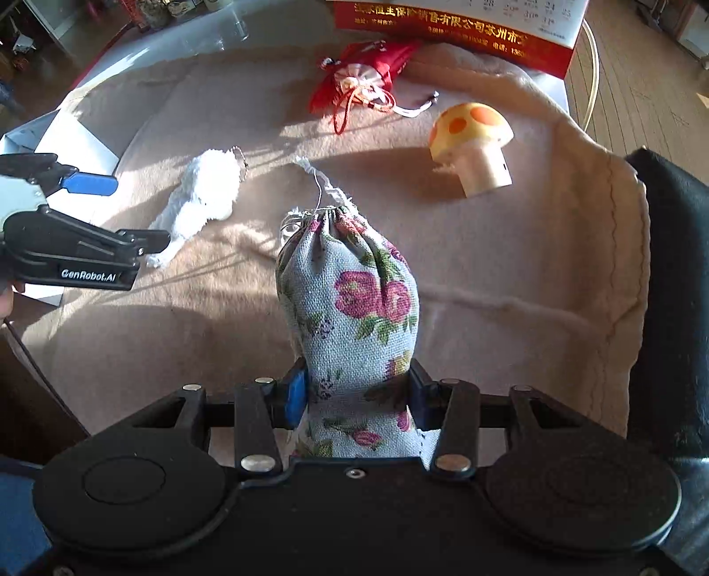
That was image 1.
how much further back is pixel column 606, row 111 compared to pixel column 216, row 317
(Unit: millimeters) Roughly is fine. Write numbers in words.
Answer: Three hundred twelve millimetres.
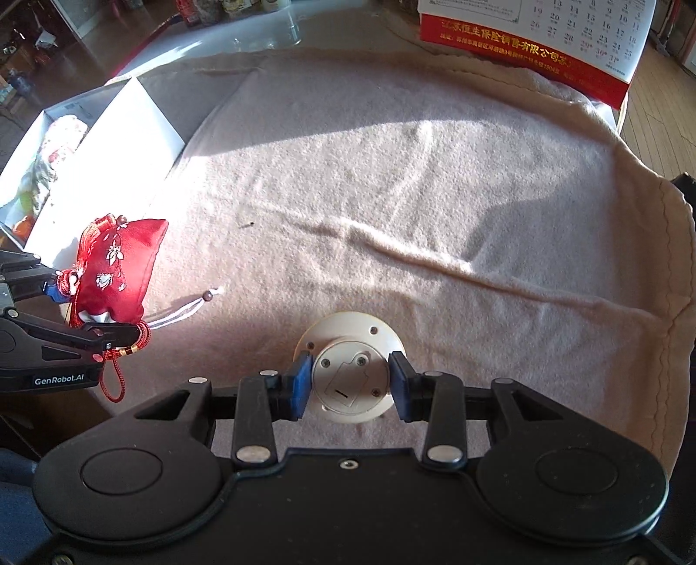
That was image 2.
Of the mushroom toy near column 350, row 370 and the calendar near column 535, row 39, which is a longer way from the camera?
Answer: The calendar.
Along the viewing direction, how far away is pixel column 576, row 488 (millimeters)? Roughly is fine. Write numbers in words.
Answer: Thirty-nine millimetres.
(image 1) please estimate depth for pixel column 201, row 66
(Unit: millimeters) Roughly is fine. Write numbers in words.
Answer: Three hundred three millimetres.
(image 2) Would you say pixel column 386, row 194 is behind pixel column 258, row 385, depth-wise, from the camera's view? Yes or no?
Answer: Yes.
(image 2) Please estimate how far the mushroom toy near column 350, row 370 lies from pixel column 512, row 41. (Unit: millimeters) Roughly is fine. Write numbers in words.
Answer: Three hundred twenty millimetres.
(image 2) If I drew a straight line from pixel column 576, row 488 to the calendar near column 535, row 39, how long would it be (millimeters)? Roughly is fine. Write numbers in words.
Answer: Three hundred seventeen millimetres.
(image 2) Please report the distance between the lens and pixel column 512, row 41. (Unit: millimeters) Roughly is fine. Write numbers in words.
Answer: Two hundred fifteen millimetres.
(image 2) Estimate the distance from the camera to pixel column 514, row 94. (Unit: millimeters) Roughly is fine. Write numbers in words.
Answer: Two hundred forty-one millimetres.
